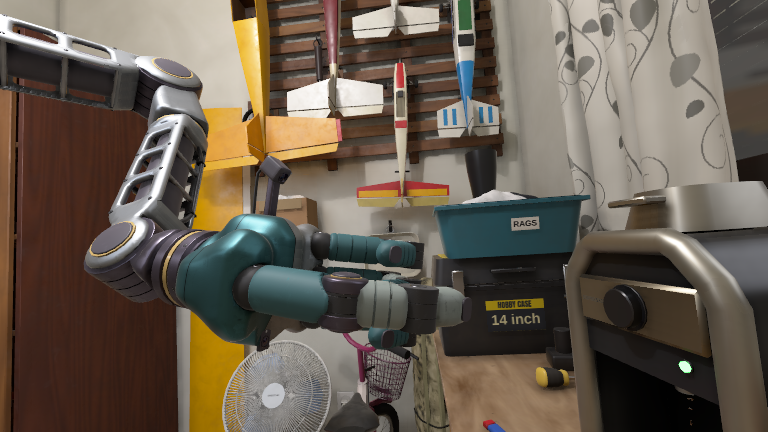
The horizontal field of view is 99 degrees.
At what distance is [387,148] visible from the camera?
5.327 ft

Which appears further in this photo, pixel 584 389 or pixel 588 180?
pixel 588 180

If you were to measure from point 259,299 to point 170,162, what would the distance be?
33.0cm

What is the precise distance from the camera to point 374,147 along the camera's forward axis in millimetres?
1630

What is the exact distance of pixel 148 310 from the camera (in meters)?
1.523

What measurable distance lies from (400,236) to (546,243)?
914 millimetres

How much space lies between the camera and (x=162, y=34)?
181.9 cm

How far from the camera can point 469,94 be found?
147.4cm

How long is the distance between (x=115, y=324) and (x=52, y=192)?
1.852 feet

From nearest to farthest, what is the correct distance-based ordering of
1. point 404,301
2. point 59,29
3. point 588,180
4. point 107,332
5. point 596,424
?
point 404,301 → point 596,424 → point 588,180 → point 107,332 → point 59,29

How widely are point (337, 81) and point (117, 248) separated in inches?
52.13

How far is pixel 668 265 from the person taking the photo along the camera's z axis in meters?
0.244

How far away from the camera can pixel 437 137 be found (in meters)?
1.644

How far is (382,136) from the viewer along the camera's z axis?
1669 mm

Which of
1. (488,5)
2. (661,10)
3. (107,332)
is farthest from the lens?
(488,5)

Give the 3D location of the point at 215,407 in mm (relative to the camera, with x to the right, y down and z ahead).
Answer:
(-788, 896, 1551)

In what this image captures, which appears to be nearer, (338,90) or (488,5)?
(338,90)

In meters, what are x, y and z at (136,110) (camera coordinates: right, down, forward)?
(-0.480, -0.205, 0.643)

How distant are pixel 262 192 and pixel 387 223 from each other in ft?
2.181

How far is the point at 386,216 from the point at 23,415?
1.421m

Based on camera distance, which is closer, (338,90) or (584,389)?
(584,389)

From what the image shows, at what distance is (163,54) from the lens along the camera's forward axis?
1810mm

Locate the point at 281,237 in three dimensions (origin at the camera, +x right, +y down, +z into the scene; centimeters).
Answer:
(-9.5, 2.0, 30.6)
